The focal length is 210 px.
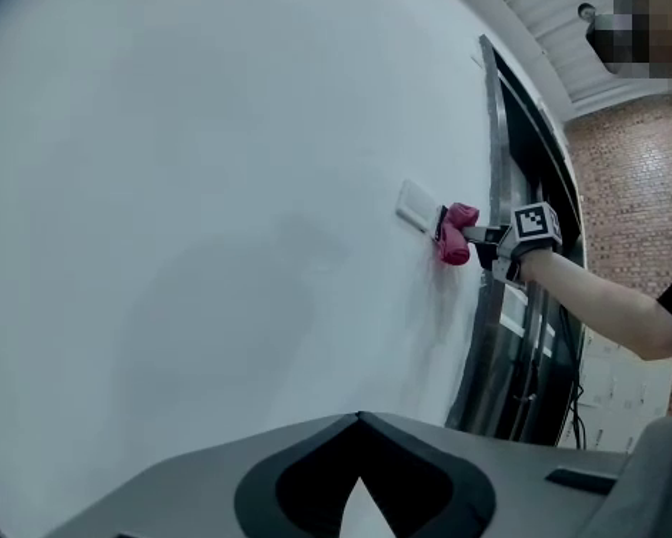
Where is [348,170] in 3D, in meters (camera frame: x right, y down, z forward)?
(0.020, -0.168, 0.355)

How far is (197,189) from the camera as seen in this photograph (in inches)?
10.18

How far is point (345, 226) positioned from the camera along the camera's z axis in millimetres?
340

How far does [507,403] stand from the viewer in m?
0.812

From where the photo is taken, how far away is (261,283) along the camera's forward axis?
27.8cm

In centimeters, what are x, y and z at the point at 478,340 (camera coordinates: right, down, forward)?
(31.7, 15.4, 39.9)

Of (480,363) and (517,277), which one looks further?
(480,363)

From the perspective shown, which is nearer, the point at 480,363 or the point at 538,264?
the point at 538,264

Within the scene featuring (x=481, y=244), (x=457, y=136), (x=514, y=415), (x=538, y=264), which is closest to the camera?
(x=538, y=264)

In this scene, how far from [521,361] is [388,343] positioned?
1.097 m

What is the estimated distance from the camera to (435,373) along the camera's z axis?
376mm

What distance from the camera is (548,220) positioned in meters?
0.259

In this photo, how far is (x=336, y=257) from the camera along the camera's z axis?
32.7cm

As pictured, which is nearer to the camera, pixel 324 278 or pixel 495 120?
pixel 324 278

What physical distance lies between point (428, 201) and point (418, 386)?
379 millimetres

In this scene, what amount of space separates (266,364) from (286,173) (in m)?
0.271

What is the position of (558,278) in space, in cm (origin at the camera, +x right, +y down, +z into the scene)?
(36.8, 0.4, 25.2)

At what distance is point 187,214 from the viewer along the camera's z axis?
250 mm

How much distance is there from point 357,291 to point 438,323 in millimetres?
199

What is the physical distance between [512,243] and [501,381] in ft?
3.015

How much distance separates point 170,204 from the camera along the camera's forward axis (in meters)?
0.242

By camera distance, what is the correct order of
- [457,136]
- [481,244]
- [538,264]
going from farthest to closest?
[457,136] > [481,244] > [538,264]

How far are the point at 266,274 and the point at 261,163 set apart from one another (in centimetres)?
16.1
